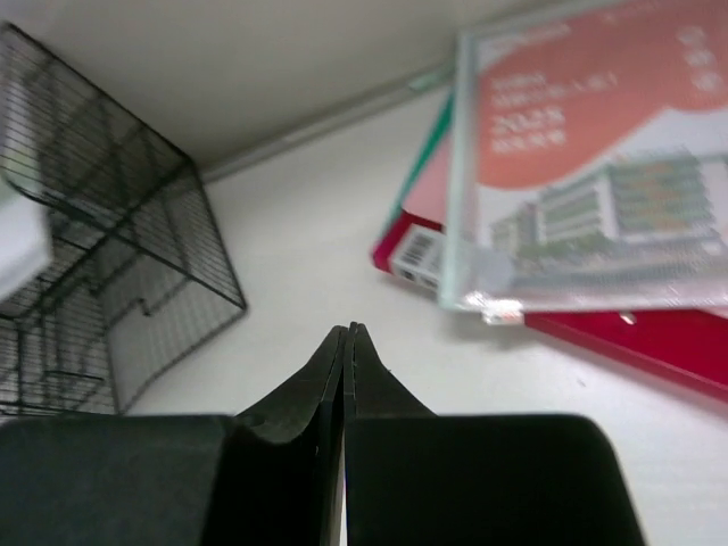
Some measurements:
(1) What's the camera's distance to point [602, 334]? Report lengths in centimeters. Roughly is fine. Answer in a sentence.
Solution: Point [602, 334] appears at a camera distance of 29 cm.
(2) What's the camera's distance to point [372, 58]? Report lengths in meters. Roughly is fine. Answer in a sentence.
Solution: Along the camera's viewing axis, point [372, 58] is 0.50 m out.
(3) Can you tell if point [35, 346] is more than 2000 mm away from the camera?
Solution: no
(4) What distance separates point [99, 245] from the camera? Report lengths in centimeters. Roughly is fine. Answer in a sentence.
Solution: Point [99, 245] is at a depth of 66 cm.
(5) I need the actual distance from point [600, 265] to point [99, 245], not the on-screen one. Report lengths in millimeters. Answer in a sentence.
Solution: The 3D distance between point [600, 265] and point [99, 245] comes to 664 mm.
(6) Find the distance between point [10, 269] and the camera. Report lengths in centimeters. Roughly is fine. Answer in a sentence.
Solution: The range from the camera to point [10, 269] is 31 cm.
